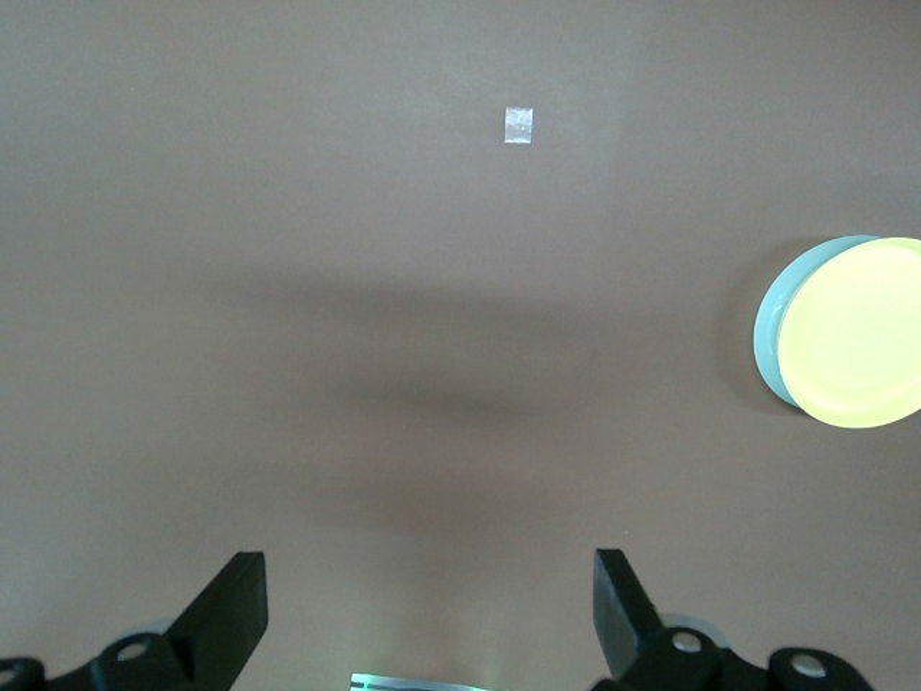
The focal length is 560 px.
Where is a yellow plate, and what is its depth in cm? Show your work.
Location: (864, 336)
Opposite edges: (849, 249), (849, 426)
Size in the image = 426 − 249 = 177 px
Actual size ≈ 16.8 cm
Distance from the camera = focal length × actual size / size in the image = 560 × 16.8 / 177 = 53.2 cm
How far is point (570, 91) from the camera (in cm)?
48.5
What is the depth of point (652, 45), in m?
0.47
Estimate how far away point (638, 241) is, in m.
0.52
